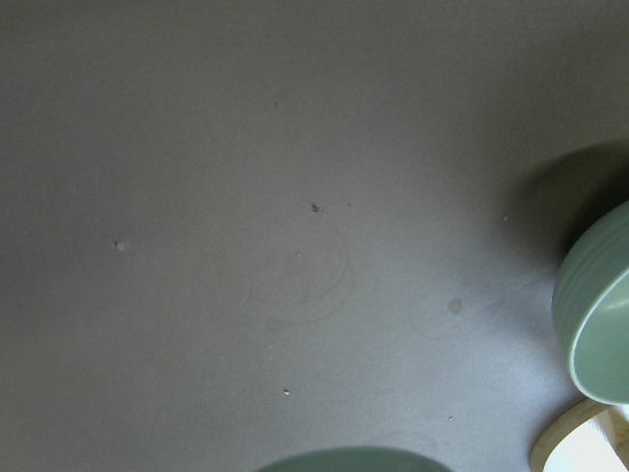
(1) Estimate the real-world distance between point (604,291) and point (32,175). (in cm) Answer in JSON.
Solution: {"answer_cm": 25.3}
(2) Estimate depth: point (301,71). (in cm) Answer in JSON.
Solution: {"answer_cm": 21.5}
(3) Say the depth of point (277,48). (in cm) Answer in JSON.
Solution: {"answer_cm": 20.8}
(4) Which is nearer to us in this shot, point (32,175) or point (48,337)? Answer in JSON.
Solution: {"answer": "point (32,175)"}
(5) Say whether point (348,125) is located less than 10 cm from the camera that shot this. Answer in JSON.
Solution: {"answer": false}
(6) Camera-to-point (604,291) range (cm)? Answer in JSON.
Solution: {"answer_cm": 23.9}
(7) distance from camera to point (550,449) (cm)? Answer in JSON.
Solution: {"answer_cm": 40.9}
